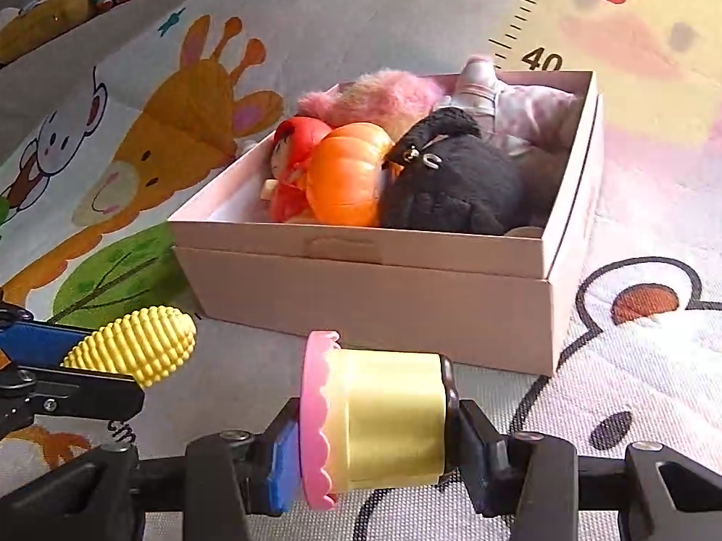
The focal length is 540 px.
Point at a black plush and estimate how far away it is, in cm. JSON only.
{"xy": [454, 185], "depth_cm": 23.1}
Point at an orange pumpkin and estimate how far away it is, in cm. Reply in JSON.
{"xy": [345, 172], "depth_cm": 24.6}
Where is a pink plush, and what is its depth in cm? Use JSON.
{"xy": [393, 100], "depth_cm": 31.0}
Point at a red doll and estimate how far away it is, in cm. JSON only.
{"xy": [297, 135], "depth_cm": 30.4}
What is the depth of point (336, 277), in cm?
23.2
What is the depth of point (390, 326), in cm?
23.9
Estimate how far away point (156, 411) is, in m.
0.254
